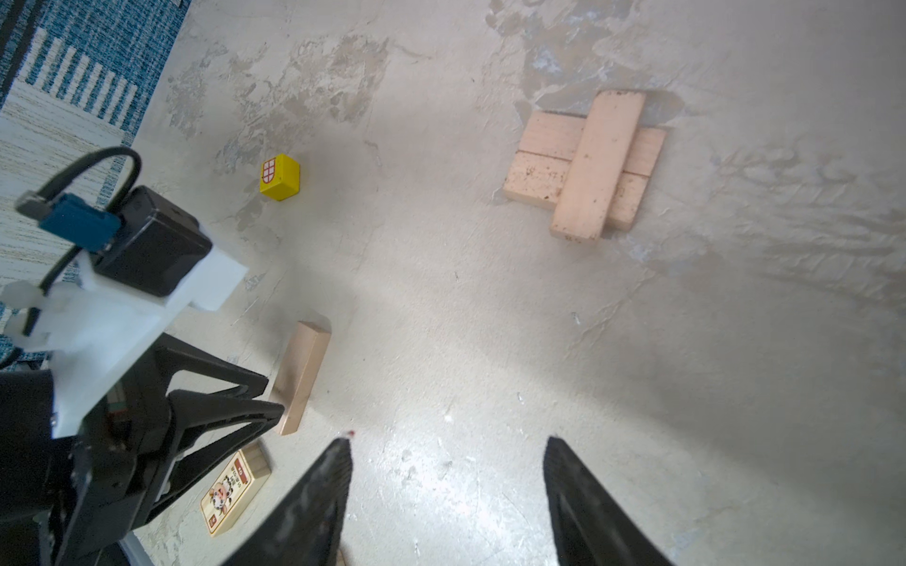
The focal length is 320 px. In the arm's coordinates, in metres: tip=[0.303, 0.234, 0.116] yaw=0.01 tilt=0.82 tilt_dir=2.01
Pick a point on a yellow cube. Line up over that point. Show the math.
Yellow cube: pixel (279, 178)
Spot straight below the gripper: (516, 415)
Error right in the picture ≈ -0.191 m
Error up in the picture ≈ 0.176 m
Picture right, in the arm's axes = (cos(yaw), sin(yaw)) = (cos(0.01), sin(0.01)) = (1.000, 0.010)
Picture up, in the arm's axes = (-sin(yaw), cos(yaw)) = (-0.010, 1.000)
Move = error right × picture right + error up × picture up = -0.191 × (1.000, 0.010) + 0.176 × (-0.010, 1.000) = (-0.193, 0.174) m
Goal = tip + move = (0.303, 0.234) + (-0.193, 0.174) = (0.110, 0.408) m
Distance to move = √((-0.193)² + 0.174²) = 0.260 m
Lined up to begin with (within 0.02 m)? 0.260 ≥ 0.02, so no
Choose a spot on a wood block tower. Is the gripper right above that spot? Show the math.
Wood block tower: pixel (588, 161)
Spot straight below the gripper: (516, 415)
Error right in the picture ≈ 0.051 m
Error up in the picture ≈ 0.122 m
Picture right, in the arm's axes = (cos(yaw), sin(yaw)) = (cos(0.01), sin(0.01)) = (1.000, 0.010)
Picture up, in the arm's axes = (-sin(yaw), cos(yaw)) = (-0.010, 1.000)
Move = error right × picture right + error up × picture up = 0.051 × (1.000, 0.010) + 0.122 × (-0.010, 1.000) = (0.050, 0.123) m
Goal = tip + move = (0.303, 0.234) + (0.050, 0.123) = (0.353, 0.357) m
Distance to move = √(0.050² + 0.123²) = 0.133 m
Lined up (within 0.02 m)? 0.133 ≥ 0.02, so no
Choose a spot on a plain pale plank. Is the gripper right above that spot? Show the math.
Plain pale plank: pixel (300, 378)
Spot straight below the gripper: (516, 415)
Error right in the picture ≈ -0.155 m
Error up in the picture ≈ 0.019 m
Picture right, in the arm's axes = (cos(yaw), sin(yaw)) = (cos(0.01), sin(0.01)) = (1.000, 0.010)
Picture up, in the arm's axes = (-sin(yaw), cos(yaw)) = (-0.010, 1.000)
Move = error right × picture right + error up × picture up = -0.155 × (1.000, 0.010) + 0.019 × (-0.010, 1.000) = (-0.155, 0.017) m
Goal = tip + move = (0.303, 0.234) + (-0.155, 0.017) = (0.148, 0.251) m
Distance to move = √((-0.155)² + 0.017²) = 0.156 m
Lined up (within 0.02 m)? 0.156 ≥ 0.02, so no
